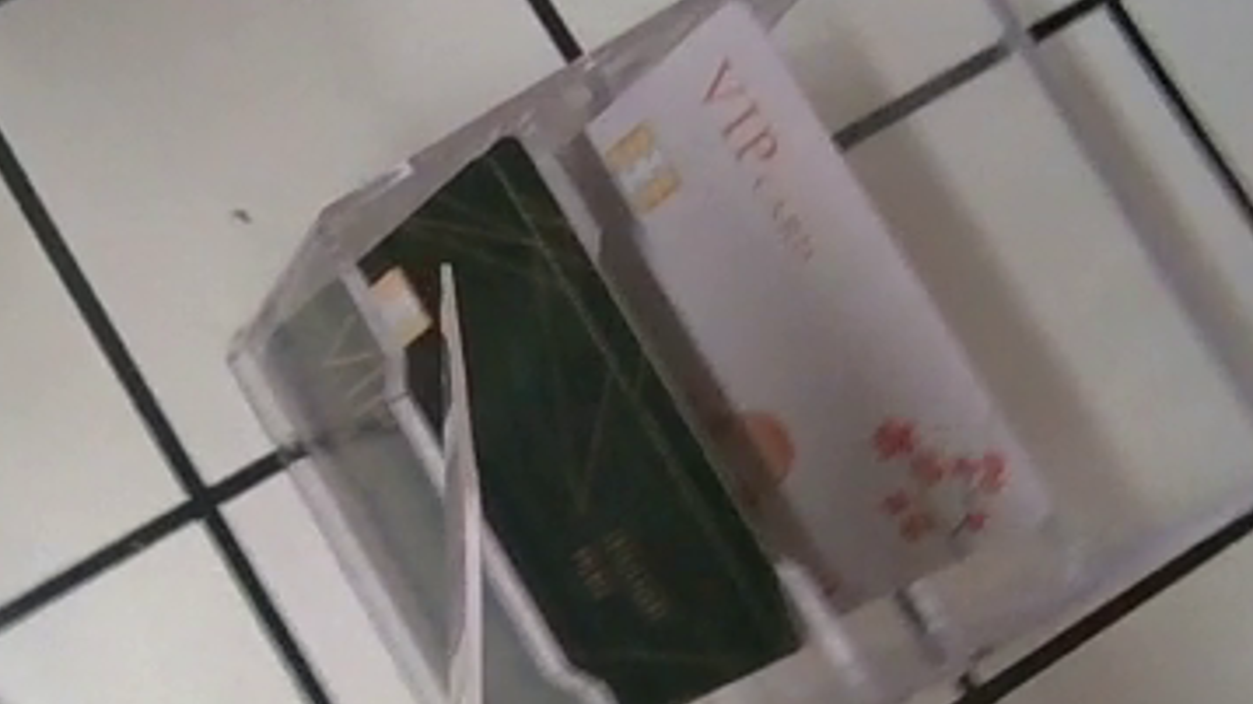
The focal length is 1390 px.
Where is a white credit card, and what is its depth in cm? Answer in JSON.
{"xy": [859, 425], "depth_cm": 20.1}
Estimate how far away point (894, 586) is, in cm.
20.6
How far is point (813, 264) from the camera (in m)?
0.199
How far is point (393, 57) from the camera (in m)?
0.253
